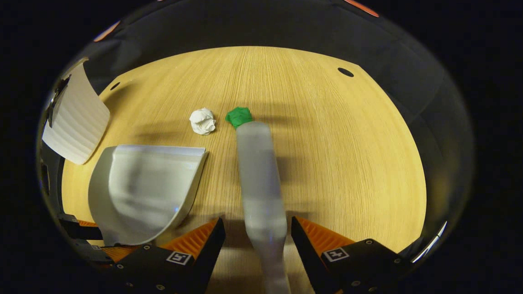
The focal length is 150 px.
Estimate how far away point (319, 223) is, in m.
0.148
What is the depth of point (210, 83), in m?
0.248
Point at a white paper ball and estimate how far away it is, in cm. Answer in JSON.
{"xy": [202, 121], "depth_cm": 18.2}
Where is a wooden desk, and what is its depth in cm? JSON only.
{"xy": [347, 148], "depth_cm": 18.9}
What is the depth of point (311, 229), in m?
0.111
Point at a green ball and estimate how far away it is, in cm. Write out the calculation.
Position in the image: (239, 116)
Endpoints: (228, 122), (250, 111)
Apparent size = sqrt((250 - 228)^2 + (122 - 111)^2) = 25 px
Actual size ≈ 3.4 cm
Distance from the camera = focal length * actual size / apparent size = 150 * 3.4 / 25 = 20.4 cm
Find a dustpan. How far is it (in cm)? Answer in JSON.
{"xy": [142, 190], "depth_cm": 15.9}
